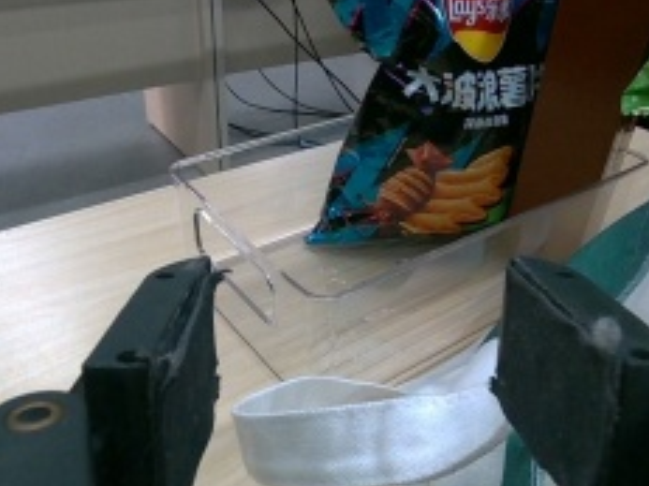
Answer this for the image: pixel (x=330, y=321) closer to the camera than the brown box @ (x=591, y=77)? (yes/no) yes
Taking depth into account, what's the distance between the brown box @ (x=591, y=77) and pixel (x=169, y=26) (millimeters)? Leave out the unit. 1374
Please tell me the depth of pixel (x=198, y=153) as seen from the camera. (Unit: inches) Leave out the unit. 74.0
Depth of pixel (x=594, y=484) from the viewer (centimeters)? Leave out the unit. 7.4
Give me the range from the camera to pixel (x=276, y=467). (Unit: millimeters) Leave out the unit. 189
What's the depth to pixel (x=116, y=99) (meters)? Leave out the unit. 2.314
